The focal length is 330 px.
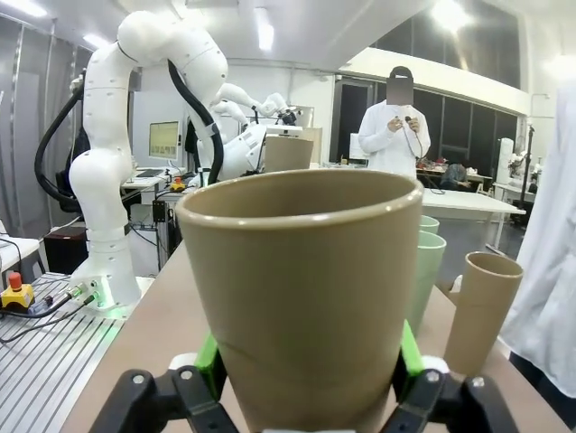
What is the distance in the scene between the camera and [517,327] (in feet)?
1.77

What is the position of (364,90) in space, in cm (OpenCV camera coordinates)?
(171.5, -284.1, 678.3)

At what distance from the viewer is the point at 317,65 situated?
612.7 cm

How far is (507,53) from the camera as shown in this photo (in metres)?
5.03

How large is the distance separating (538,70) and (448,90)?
6.930 feet

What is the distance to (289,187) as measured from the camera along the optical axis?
0.13 meters

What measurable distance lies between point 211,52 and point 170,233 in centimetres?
207.0

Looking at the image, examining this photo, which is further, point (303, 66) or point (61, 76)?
point (303, 66)

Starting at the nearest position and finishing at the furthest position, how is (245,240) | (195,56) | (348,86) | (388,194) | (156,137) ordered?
(245,240) → (388,194) → (195,56) → (156,137) → (348,86)

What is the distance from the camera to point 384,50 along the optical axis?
5905 millimetres

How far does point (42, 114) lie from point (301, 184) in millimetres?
4654

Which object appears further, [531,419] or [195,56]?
[195,56]

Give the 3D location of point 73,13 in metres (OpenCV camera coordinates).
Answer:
(-2.731, -2.629, 2.888)

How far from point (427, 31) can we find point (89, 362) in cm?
706.7

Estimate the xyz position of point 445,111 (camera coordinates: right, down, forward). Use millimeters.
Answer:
(3489, -2349, 6337)

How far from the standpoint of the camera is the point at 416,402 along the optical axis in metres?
0.08

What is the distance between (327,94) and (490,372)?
22.700 ft

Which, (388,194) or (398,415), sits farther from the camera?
(388,194)

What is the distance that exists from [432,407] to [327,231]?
0.06 m

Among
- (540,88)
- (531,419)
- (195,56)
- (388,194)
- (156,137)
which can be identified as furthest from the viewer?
(540,88)

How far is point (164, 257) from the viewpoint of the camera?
2412 mm

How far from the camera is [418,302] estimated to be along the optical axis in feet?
1.45

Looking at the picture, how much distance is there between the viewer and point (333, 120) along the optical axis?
6.97m
